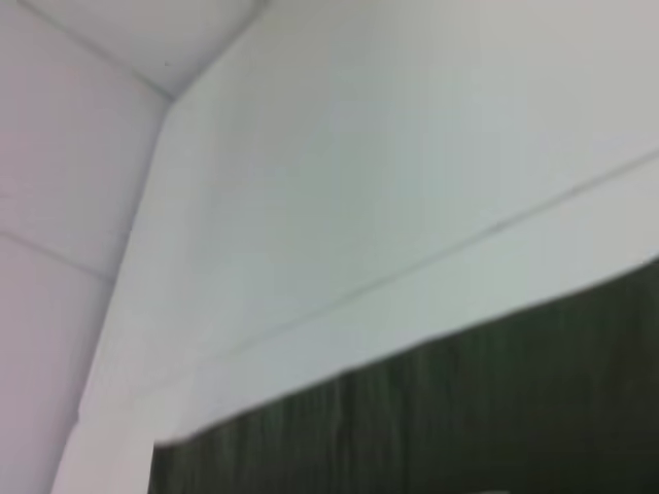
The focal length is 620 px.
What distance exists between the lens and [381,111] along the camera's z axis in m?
0.583

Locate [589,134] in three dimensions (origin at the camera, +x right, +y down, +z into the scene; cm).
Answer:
(15.4, -7.0, 38.2)

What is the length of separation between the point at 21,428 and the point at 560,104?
2.642 ft

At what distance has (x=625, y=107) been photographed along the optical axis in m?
0.370

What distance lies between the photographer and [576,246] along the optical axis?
35.6 centimetres

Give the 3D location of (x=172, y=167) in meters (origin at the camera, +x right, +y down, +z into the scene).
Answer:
(-0.267, -0.134, 1.022)

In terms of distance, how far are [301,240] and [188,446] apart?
0.731 feet

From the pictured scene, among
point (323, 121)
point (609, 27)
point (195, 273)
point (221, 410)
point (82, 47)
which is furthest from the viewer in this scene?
point (82, 47)

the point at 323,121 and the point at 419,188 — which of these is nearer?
the point at 419,188

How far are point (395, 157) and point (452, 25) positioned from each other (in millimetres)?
131

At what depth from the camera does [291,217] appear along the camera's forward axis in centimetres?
63.3

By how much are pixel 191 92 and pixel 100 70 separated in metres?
0.164

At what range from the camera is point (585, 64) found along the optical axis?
1.344 feet

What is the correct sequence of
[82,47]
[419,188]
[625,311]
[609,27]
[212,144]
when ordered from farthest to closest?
[82,47] → [212,144] → [419,188] → [609,27] → [625,311]

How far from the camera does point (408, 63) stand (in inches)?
22.94

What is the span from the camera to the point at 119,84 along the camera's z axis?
1.147 metres

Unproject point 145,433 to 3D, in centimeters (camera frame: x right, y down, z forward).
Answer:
(-20.8, 20.2, 68.7)

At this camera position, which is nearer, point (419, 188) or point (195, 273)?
point (419, 188)

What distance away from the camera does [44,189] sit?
3.261 feet

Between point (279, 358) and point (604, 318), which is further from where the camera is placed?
point (279, 358)

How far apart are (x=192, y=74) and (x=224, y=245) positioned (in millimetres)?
537

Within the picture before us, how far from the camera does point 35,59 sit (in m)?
1.046

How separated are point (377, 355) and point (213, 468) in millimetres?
204
